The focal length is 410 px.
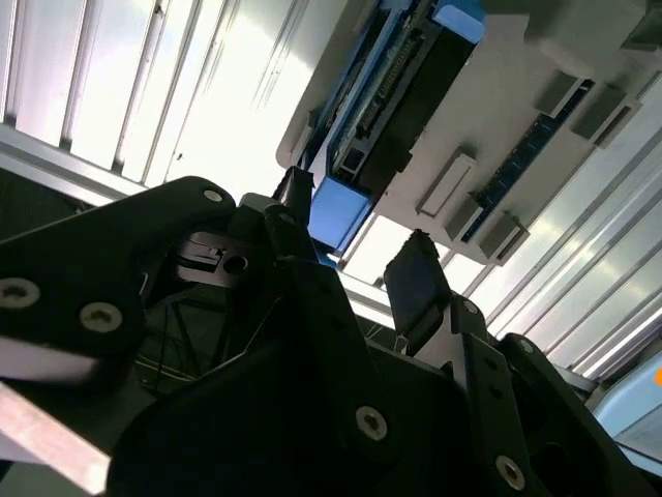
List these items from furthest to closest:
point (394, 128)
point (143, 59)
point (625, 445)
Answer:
point (625, 445) → point (143, 59) → point (394, 128)

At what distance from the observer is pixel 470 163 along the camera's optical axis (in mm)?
298

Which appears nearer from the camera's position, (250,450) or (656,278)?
(250,450)

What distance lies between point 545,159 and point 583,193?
5.4 cm

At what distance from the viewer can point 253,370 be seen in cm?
7.4

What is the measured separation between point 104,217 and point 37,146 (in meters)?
0.296

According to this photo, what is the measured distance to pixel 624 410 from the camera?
41.5 centimetres

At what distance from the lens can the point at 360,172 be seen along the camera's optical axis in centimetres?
15.8

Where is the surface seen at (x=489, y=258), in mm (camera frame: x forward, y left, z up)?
(326, -128, -9)

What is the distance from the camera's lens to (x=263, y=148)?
1.024 feet

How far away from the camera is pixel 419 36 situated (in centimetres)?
13.6

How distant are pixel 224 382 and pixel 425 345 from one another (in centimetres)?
6.6

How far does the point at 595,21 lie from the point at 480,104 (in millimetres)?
148

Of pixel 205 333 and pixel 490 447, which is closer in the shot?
pixel 490 447

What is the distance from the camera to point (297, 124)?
0.297 m

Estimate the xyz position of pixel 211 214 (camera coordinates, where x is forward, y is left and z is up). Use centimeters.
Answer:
(9.7, 2.8, 0.7)

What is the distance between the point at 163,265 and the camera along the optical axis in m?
0.096

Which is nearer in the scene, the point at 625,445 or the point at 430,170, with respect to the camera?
the point at 430,170

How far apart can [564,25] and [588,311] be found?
333 mm

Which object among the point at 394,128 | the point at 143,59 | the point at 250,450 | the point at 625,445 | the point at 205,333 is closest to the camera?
the point at 250,450

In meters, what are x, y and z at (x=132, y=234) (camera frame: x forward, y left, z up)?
(0.080, 0.038, 0.002)

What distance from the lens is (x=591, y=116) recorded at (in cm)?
28.4

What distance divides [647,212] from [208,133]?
1.187ft
